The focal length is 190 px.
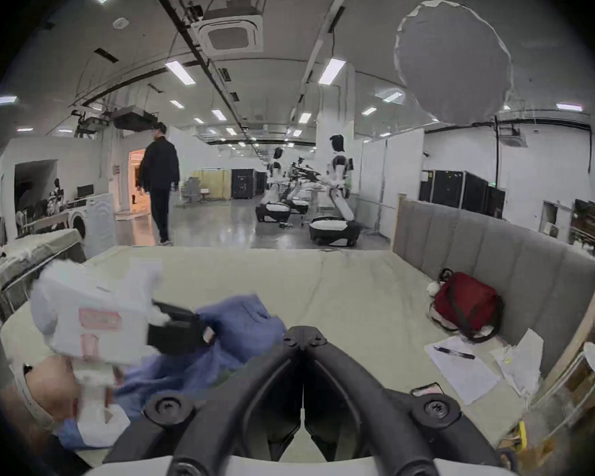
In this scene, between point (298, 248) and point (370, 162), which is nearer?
point (298, 248)

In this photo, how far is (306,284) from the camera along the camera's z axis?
2.410ft

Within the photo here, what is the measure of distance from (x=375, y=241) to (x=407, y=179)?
43.48 inches

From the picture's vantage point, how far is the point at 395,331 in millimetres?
469

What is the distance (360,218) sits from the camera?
4.068 meters

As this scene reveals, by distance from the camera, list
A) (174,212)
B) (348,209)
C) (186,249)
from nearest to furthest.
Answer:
(186,249) → (348,209) → (174,212)

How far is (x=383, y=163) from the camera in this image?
3.094 metres

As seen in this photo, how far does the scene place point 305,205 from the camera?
4918 millimetres

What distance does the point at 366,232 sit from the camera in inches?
134.41

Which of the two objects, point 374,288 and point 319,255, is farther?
point 319,255

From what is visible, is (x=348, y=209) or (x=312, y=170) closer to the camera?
(x=312, y=170)

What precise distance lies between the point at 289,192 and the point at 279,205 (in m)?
1.316

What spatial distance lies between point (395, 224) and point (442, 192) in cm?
342.8

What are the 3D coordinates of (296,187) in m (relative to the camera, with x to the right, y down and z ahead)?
(-0.023, -1.329, 4.989)

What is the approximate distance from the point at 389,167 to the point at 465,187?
169.5cm

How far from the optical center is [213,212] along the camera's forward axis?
5.282 meters

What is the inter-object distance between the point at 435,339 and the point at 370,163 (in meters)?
3.780

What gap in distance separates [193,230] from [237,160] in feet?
16.588

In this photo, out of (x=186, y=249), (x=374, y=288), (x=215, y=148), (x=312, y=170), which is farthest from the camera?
(x=215, y=148)

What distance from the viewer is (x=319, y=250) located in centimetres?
114.2

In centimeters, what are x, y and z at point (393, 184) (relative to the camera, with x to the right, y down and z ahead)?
(154.1, -88.2, 281.4)

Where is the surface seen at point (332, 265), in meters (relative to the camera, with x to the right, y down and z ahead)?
(0.170, 0.131, 0.930)

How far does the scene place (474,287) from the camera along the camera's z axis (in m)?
0.460
